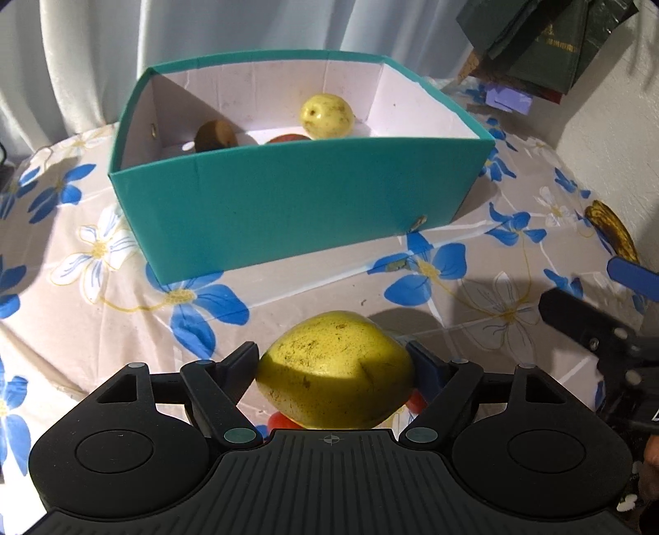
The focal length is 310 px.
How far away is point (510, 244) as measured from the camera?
0.306 meters

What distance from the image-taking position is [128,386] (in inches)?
3.05

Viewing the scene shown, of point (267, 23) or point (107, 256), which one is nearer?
point (107, 256)

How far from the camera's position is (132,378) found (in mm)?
80

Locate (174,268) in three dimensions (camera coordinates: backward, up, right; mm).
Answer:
(-206, 2, -114)

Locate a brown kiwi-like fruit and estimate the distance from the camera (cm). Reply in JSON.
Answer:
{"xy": [216, 136], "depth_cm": 27.2}

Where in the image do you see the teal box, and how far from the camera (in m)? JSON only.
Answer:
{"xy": [288, 205], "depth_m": 0.198}

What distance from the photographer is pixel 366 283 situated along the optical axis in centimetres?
24.7

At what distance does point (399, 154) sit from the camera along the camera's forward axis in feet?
0.631

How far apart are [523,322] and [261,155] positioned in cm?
26.4

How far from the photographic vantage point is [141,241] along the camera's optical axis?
0.173 m

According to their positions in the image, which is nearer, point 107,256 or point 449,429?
point 449,429

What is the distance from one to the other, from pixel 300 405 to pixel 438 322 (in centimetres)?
15.9

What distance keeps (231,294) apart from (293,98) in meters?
0.255

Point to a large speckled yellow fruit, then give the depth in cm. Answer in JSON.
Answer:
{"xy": [333, 370], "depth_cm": 11.3}

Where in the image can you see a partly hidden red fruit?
(288, 138)

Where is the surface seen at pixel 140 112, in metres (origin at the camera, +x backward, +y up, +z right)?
(-0.208, 0.141, -0.168)

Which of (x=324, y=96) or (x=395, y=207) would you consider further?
(x=324, y=96)

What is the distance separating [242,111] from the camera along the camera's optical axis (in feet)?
1.055

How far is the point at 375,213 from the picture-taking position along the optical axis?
0.240 m

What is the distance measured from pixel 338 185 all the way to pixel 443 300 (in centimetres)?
13.2
